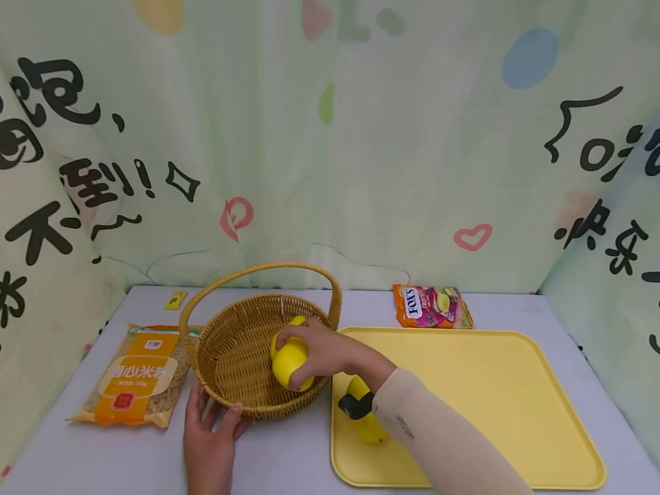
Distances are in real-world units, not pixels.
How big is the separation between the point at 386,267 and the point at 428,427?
42.8cm

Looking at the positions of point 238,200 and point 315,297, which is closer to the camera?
point 238,200

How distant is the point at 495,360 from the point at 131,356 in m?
0.687

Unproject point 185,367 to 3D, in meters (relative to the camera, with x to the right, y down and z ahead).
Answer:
(-0.269, 0.247, 0.631)

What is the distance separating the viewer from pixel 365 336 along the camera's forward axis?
2.187 feet

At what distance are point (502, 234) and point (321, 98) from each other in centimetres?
49.0

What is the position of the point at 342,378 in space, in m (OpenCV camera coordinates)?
(0.023, 0.274, 0.631)

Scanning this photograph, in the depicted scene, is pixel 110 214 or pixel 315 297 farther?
pixel 315 297

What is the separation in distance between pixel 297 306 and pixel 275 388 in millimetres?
175

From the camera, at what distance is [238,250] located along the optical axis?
73.8 centimetres

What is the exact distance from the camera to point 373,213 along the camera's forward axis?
67.7cm

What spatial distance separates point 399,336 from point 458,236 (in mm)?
267

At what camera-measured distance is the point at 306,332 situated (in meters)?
0.539

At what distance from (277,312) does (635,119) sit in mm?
738

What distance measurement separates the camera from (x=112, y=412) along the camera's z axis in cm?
54.8

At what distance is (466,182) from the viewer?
2.090 ft

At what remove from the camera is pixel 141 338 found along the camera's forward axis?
656mm

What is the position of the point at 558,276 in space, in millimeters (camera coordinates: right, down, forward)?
(539, 76, 779)

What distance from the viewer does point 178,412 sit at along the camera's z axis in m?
0.570

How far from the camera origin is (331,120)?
0.551m
